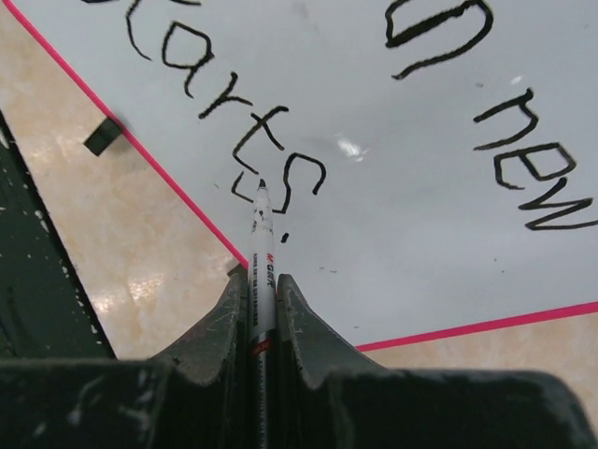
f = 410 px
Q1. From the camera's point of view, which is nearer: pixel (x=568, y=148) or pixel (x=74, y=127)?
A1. Pixel (x=568, y=148)

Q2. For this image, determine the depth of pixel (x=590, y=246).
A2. 7 inches

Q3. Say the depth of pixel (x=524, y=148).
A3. 7 inches

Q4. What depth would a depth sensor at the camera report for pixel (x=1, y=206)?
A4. 11 inches

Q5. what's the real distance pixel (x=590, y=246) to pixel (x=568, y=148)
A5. 2 inches

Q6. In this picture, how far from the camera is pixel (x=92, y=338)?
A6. 12 inches

